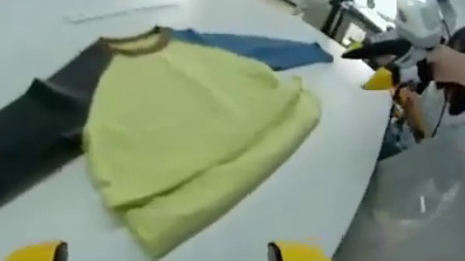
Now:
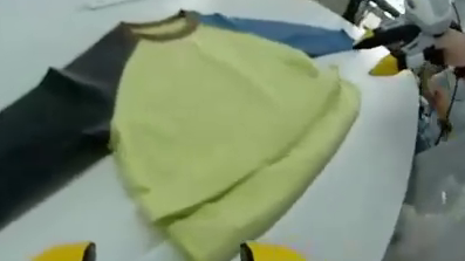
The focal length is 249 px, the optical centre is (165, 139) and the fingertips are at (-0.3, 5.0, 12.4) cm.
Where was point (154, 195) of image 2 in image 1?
[114, 188]
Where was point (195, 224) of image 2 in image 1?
[147, 212]
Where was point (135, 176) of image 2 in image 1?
[100, 172]
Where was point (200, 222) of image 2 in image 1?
[152, 211]
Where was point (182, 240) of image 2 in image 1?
[135, 225]
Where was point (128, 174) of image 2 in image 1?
[94, 171]
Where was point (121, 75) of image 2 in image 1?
[96, 86]
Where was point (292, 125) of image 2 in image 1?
[245, 131]
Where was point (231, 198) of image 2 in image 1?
[180, 192]
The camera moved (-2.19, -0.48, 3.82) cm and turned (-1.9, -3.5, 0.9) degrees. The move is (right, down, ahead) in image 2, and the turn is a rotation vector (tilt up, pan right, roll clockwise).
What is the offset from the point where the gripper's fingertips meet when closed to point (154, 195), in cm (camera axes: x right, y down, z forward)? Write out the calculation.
Same point in image 1: (114, 188)
Lens distortion: small
With the camera's turn undone = (114, 188) rotated by (1.9, 3.5, -0.9) degrees = (131, 180)
Parallax in x = 131 - 154 = -23 px
Pixels from centre = 131 - 165 = -34 px
Depth = (focal length * move right - pixels from centre * move ahead) / parallax = (249 * (-2.19) - (-34) * 3.82) / (-23) = (-545.31 - (-129.88)) / (-23) = -415.43 / (-23) = 18.1 cm
Right of the camera: about -0.9 cm
Down from the camera: about 4.2 cm
From the fingertips = (right, down, depth) - fingertips = (-0.9, 4.2, 18.1) - (-0.3, 5.0, 12.4) = (-0.6, -0.8, 5.7) cm
If I closed now, would that point be between the fingertips? no
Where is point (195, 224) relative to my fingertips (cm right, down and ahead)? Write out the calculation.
Same point in image 1: (147, 212)
Lens distortion: small
With the camera's turn undone = (147, 212) rotated by (1.9, 3.5, -0.9) degrees = (163, 203)
Parallax in x = 163 - 195 = -32 px
Pixels from centre = 163 - 165 = -2 px
Depth = (focal length * move right - pixels from centre * move ahead) / parallax = (249 * (-2.19) - (-2) * 3.82) / (-32) = (-545.31 - (-7.64)) / (-32) = -537.67 / (-32) = 16.8 cm
Right of the camera: about 2.1 cm
Down from the camera: about 6.0 cm
From the fingertips = (right, down, depth) - fingertips = (2.1, 6.0, 16.8) - (-0.3, 5.0, 12.4) = (2.4, 1.0, 4.4) cm
If I closed now, would that point be between the fingertips? no
